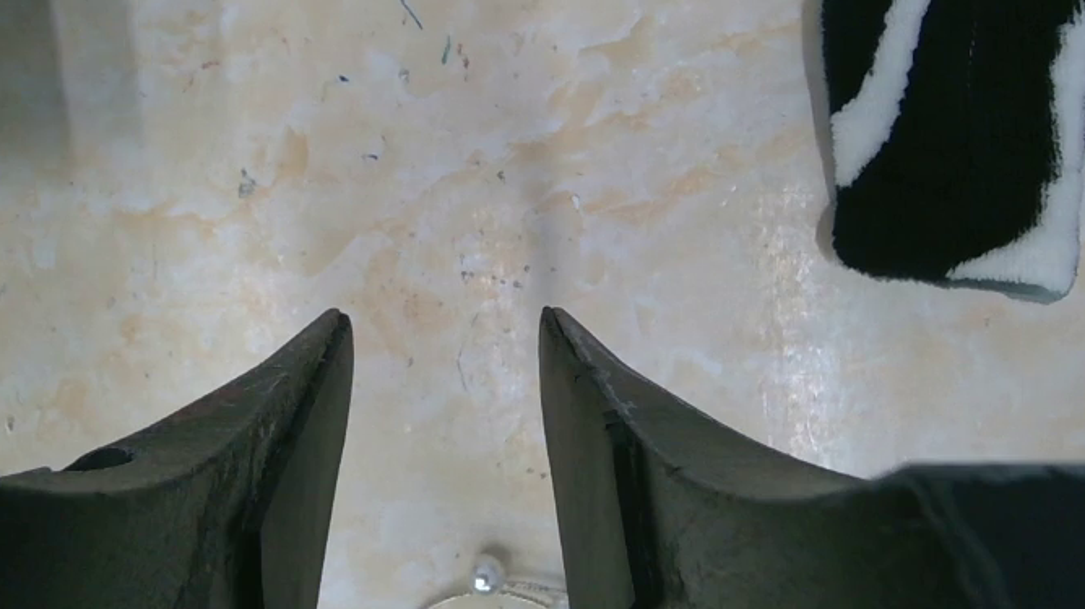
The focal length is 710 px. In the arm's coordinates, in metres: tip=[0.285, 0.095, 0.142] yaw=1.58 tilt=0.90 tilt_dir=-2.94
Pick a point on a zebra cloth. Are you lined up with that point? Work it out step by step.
Zebra cloth: at (978, 44)
Spot straight below the gripper: (530, 282)
Offset right in the image ≈ 0.139 m
Offset up in the image ≈ 0.075 m
Image right, in the arm's axes = (cos(yaw), sin(yaw)) = (cos(1.58), sin(1.58)) = (-0.009, 1.000)
Image up, in the arm's axes = (-sin(yaw), cos(yaw)) = (-1.000, -0.009)
Move = offset right * image right + offset up * image up = 0.139 * (-0.009, 1.000) + 0.075 * (-1.000, -0.009) = (-0.076, 0.138) m
Goal = tip + move = (0.285, 0.095) + (-0.076, 0.138) = (0.209, 0.233) m
Distance to move = sqrt((-0.076)^2 + 0.138^2) = 0.158 m
Lined up (within 0.02 m)? 0.158 >= 0.02, so no
